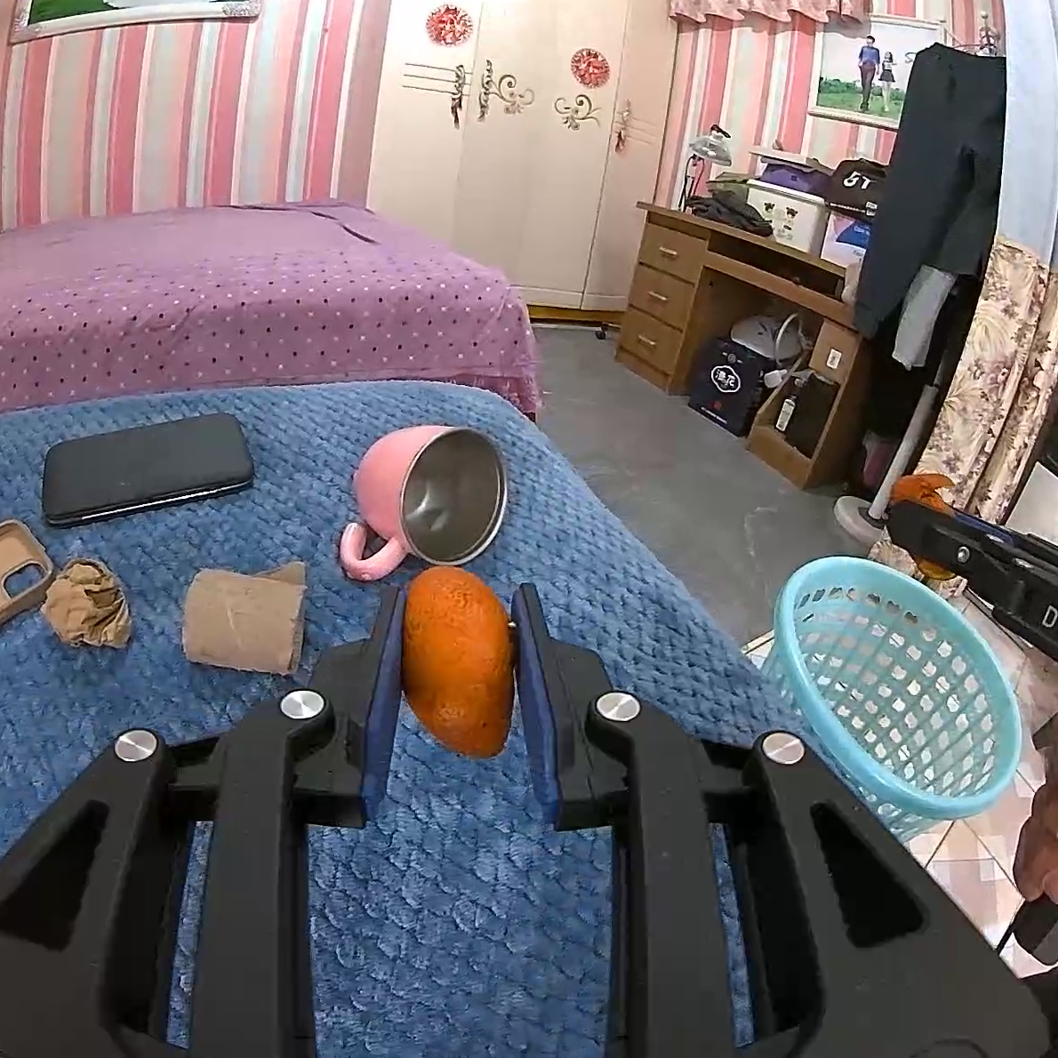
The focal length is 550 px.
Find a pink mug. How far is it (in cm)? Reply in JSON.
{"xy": [430, 486], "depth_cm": 34.2}
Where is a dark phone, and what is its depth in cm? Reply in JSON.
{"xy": [129, 470], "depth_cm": 32.1}
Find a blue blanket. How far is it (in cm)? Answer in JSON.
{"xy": [460, 920], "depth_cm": 14.8}
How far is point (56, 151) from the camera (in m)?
1.799
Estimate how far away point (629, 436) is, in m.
1.697
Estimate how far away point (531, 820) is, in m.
0.187
